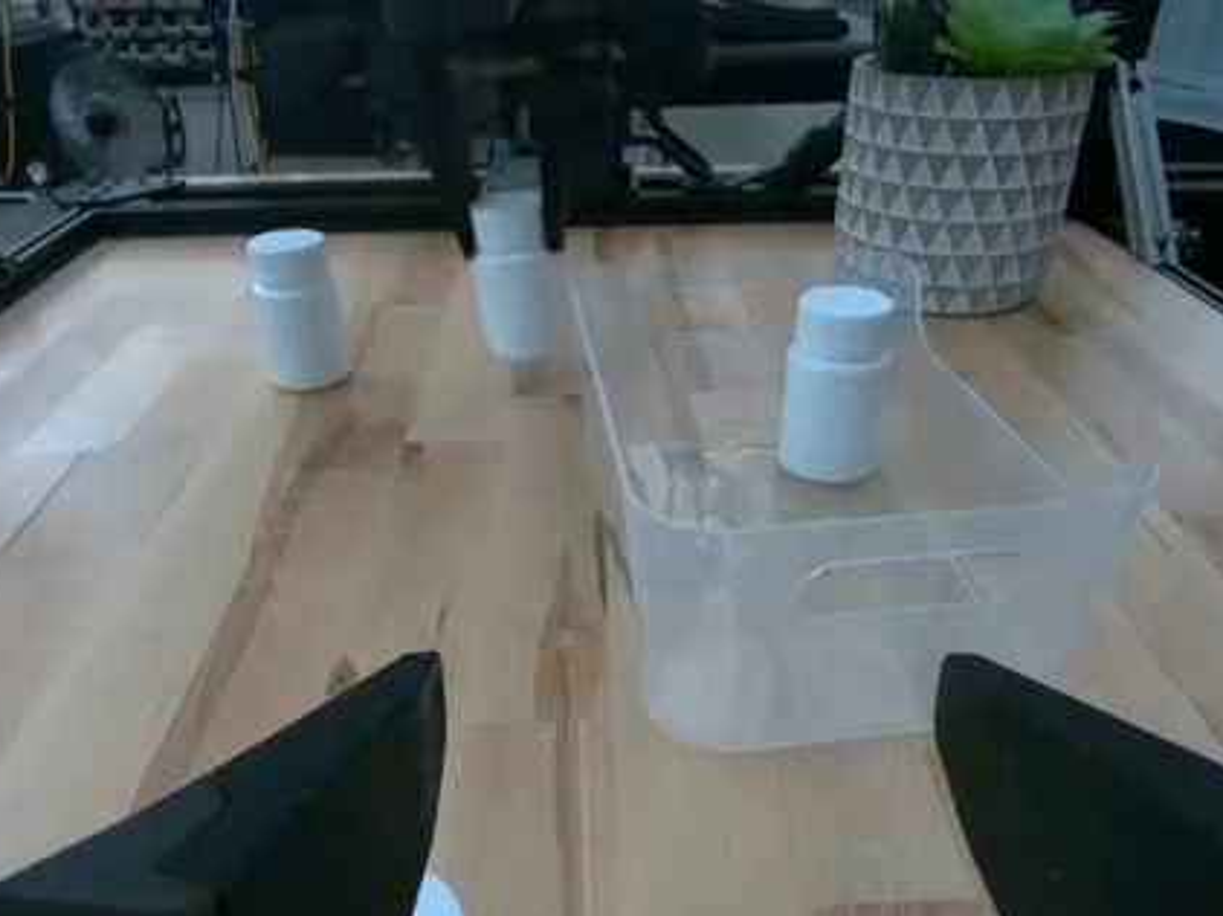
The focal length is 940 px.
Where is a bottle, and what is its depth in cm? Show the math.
Position in the image: (839, 378)
Edge pixels: (826, 483), (849, 287)
Span in pixels = √((849 - 826)² + (483 - 287)²) = 197 px
Actual span ≈ 8.4 cm
Distance = focal length · actual span / span in pixels = 940 · 8.4 / 197 = 40.1 cm
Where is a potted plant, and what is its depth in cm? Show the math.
Position in the image: (972, 76)
Edge pixels: (846, 110), (1071, 178)
Span in pixels = √((1071 - 846)² + (178 - 110)²) = 235 px
Actual span ≈ 15.1 cm
Distance = focal length · actual span / span in pixels = 940 · 15.1 / 235 = 60.4 cm
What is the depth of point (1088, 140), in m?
0.76
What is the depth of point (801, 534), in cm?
23.9
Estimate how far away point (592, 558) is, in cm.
37.5
